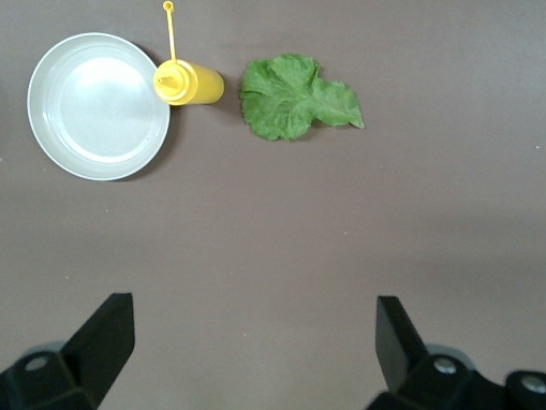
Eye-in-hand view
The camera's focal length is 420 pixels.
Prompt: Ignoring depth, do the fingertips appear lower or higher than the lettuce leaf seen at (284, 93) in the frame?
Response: Lower.

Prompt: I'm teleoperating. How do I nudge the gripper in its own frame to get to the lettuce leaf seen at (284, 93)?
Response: Right: 1.3 cm, up: 9.4 cm, forward: 40.5 cm.

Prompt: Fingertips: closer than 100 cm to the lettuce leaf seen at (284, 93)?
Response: Yes.

